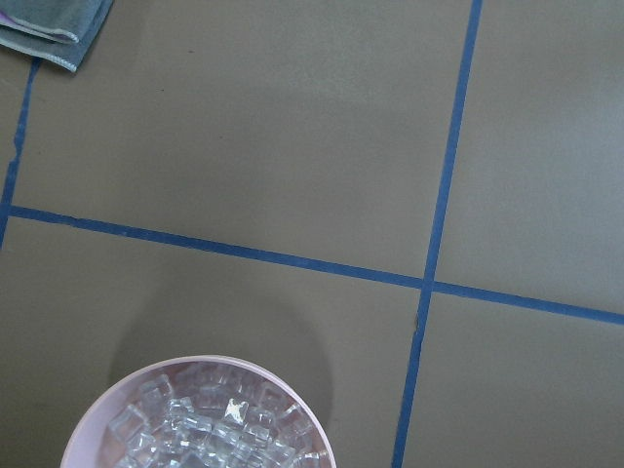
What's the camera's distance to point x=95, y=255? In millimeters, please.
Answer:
~421 millimeters.
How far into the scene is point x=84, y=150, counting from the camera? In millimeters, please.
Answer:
~425 millimeters.
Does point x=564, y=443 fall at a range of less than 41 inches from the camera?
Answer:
Yes.
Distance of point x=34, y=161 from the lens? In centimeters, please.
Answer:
~42.3 centimeters.
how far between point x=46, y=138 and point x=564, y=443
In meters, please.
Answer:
~0.572 meters.
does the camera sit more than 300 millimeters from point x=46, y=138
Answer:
Yes.
